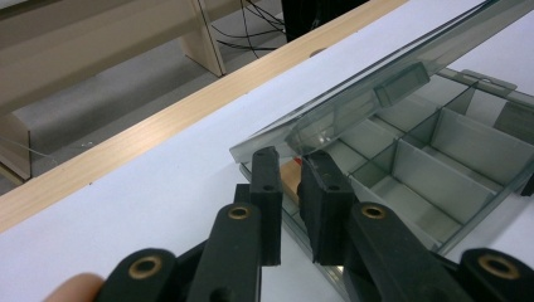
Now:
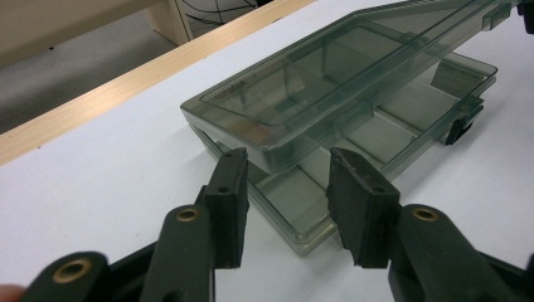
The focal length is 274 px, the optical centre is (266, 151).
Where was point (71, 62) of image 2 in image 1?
[110, 86]
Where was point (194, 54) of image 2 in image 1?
[234, 88]
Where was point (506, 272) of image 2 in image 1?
on the gripper
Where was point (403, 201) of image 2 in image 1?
hidden
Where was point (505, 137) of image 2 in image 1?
out of view
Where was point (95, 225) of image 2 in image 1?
hidden
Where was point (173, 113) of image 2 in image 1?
[216, 151]
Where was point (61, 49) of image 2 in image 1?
[102, 75]
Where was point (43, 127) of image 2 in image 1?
[92, 161]
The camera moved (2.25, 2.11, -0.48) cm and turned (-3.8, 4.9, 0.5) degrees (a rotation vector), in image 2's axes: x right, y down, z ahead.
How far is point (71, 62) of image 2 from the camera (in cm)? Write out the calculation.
Match in image 1: (110, 86)
Lens distortion: small
With the camera's turn undone = (110, 86) rotated by (3.8, -4.9, -0.5) degrees = (73, 64)
Shift in x = 73 − 71 = 2 px, too small to triangulate
Depth ≈ 185.4 cm
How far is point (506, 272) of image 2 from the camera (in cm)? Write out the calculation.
Match in image 1: it moves with the camera, so can't triangulate
Depth ≈ 6.2 cm
